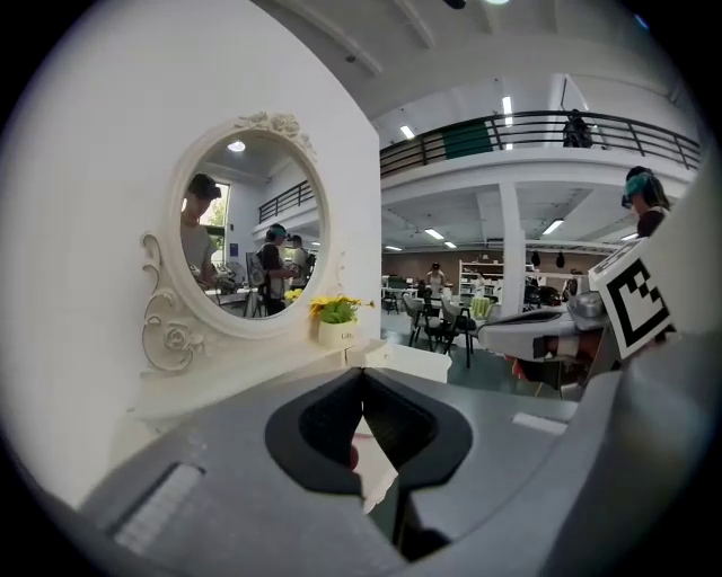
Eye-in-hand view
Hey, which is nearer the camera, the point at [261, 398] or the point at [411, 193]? the point at [261, 398]
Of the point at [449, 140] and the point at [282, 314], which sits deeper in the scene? the point at [449, 140]
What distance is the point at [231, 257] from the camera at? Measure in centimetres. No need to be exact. about 38 centimeters
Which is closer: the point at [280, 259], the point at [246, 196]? the point at [246, 196]
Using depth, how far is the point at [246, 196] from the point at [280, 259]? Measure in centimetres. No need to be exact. about 21 centimeters
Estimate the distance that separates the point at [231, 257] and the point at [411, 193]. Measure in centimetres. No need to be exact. about 299 centimeters
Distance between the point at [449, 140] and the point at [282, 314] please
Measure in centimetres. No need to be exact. about 360 centimeters
